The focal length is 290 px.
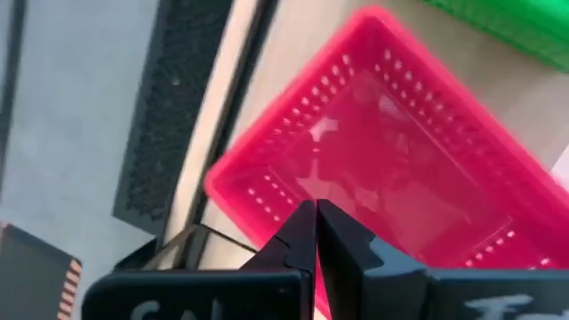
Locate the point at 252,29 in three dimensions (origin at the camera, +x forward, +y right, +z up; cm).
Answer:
(22.5, -2.7, 10.4)

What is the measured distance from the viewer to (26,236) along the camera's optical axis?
1502mm

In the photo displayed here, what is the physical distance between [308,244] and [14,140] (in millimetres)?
1902

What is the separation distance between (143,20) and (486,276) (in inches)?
54.98

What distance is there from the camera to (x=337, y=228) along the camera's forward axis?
80 millimetres

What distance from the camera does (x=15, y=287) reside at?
5.184 ft

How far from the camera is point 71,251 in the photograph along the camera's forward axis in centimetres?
145.5

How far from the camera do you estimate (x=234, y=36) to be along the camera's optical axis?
0.23 metres

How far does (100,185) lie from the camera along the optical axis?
1.34 metres

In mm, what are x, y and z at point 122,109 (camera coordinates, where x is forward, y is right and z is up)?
(1243, -718, 231)

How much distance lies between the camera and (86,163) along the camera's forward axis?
1.34 m

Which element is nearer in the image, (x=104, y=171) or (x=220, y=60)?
(x=220, y=60)

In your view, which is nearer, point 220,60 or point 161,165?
point 220,60

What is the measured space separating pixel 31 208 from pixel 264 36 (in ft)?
6.02

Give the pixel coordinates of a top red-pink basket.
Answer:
[266, 192]

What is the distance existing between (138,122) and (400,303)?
2.097 ft

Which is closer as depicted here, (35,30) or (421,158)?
(421,158)

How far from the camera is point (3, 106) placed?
4.528 ft
